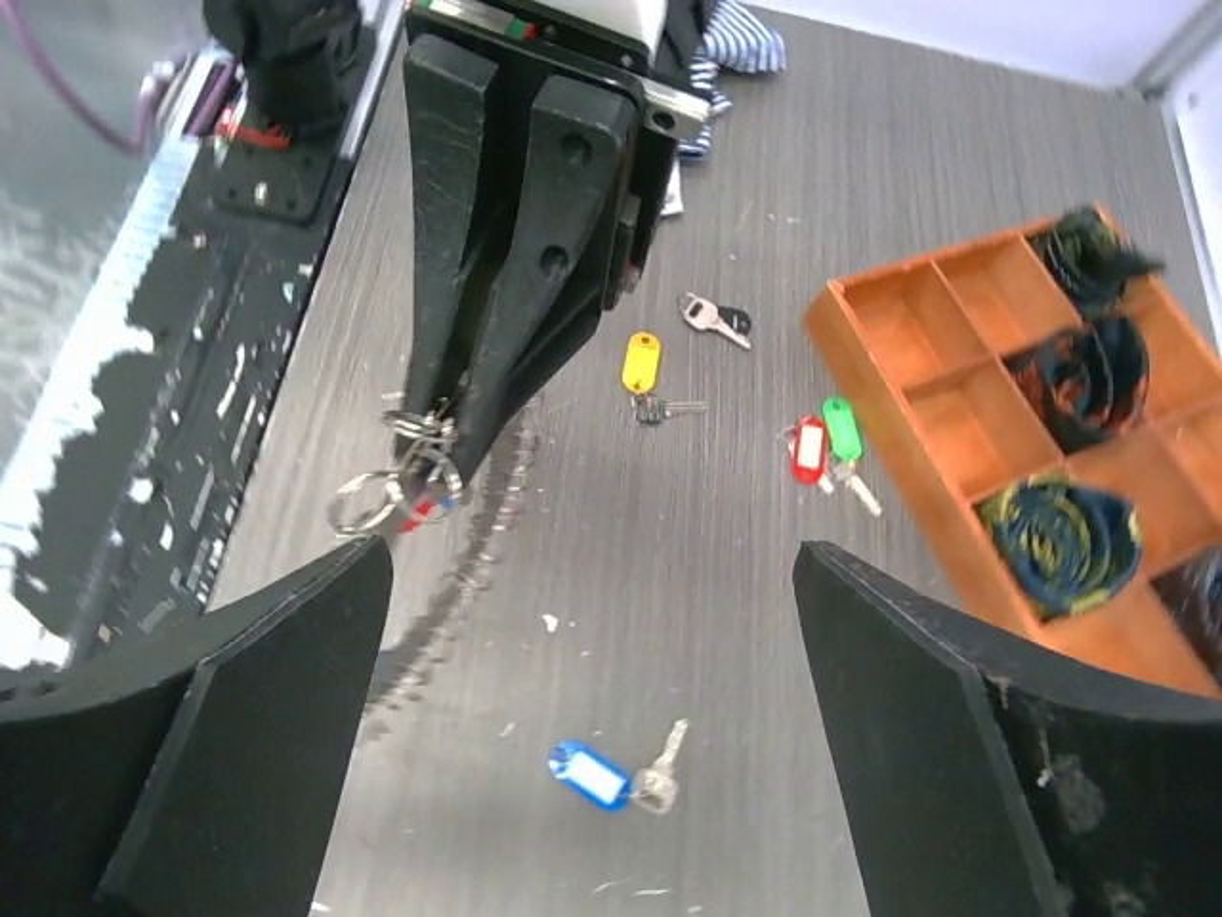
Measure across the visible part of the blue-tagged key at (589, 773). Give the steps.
True span ≈ 4.8 cm
Edge pixels: (555, 751), (628, 799)
Apparent span = sqrt((628 - 555)^2 + (799 - 751)^2) = 87 px
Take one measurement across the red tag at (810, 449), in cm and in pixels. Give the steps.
True span ≈ 4.8 cm
Edge pixels: (810, 417), (810, 484)
Apparent span = 484 - 417 = 67 px
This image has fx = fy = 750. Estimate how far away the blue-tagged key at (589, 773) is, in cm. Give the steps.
Distance from the camera = focal length * true span / apparent span = 750 * 4.8 / 87 = 41.4 cm
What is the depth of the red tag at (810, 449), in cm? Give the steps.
Distance from the camera = focal length * true span / apparent span = 750 * 4.8 / 67 = 53.7 cm
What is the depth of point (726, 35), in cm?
60.9
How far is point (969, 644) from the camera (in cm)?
9.1
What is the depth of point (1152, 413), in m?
0.563
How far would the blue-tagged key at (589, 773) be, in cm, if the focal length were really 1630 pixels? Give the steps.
Distance from the camera = focal length * true span / apparent span = 1630 * 4.8 / 87 = 89.9 cm
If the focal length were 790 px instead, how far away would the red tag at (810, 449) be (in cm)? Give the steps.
Distance from the camera = focal length * true span / apparent span = 790 * 4.8 / 67 = 56.6 cm
